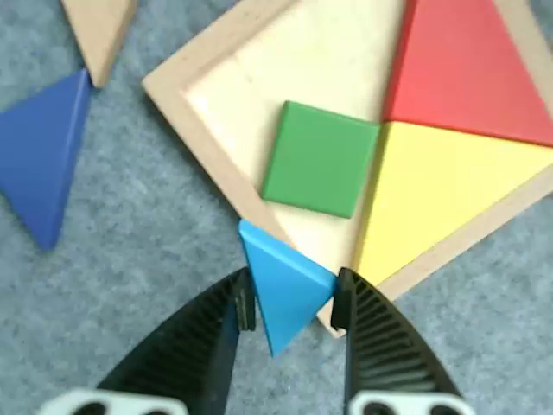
At what distance from the camera does the light blue triangle at (289, 286) appear, in inches? Answer in JSON.
Answer:
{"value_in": 4.4}
Need depth of the square wooden tray at (200, 131) from the camera. [inches] Answer in JSON.
Answer:
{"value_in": 5.3}
The yellow triangle at (441, 191) is how far from the camera, in inches? Answer in JSON.
Answer:
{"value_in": 5.7}
What's the range from the camera to the green square at (320, 159), in inches? Answer in JSON.
Answer:
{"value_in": 5.4}
